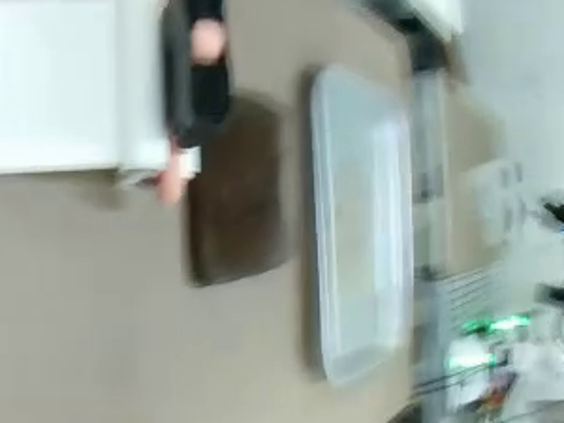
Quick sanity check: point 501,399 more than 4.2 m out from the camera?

No

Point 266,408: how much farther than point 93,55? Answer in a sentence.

Point 266,408 is more remote from the camera than point 93,55 by 0.272 m.

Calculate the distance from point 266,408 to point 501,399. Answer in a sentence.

The segment joining point 266,408 and point 501,399 has a length of 1.735 m.

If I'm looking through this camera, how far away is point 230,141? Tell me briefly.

The depth at point 230,141 is 0.598 m.

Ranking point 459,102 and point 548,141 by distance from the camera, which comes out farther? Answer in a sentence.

Comparing how far point 459,102 and point 548,141 are from the camera, the farther is point 548,141.

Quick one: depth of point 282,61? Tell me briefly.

The range from the camera to point 282,61 is 0.719 m.

